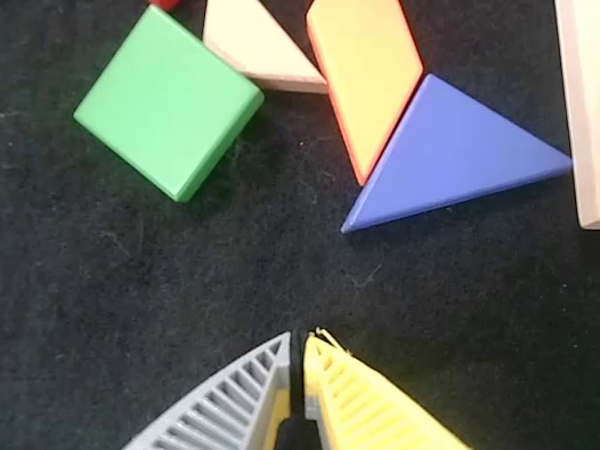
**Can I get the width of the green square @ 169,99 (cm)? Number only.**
3.6

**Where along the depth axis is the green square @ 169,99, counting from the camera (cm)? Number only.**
12.8

